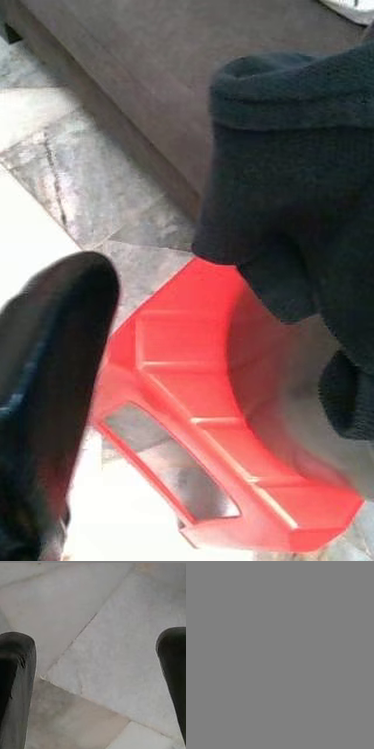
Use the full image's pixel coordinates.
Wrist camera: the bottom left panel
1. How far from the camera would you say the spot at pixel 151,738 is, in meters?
~0.743 m
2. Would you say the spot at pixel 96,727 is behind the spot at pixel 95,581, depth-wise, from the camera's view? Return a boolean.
true
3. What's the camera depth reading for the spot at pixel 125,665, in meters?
~0.686 m
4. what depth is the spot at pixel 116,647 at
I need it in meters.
~0.674 m
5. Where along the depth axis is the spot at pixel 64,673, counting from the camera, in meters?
~0.719 m
